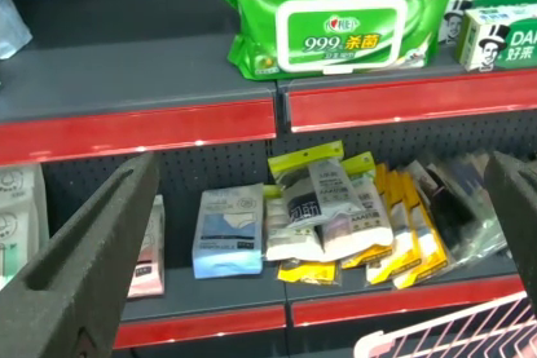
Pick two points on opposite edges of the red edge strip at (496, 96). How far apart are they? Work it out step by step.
Physical size ≈ 4.1 cm
Endpoints: (494, 72), (498, 112)
Size in the image = sqrt((498 - 494)^2 + (112 - 72)^2) = 40 px
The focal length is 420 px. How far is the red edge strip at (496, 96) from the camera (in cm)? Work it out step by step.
Distance from the camera = focal length * physical size / size in the image = 420 * 4.1 / 40 = 43.0 cm
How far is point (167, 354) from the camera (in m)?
1.040
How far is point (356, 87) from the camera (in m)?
0.403
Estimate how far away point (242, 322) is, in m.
0.708
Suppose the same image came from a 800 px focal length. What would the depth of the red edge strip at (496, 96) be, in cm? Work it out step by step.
Distance from the camera = focal length * physical size / size in the image = 800 * 4.1 / 40 = 82.0 cm
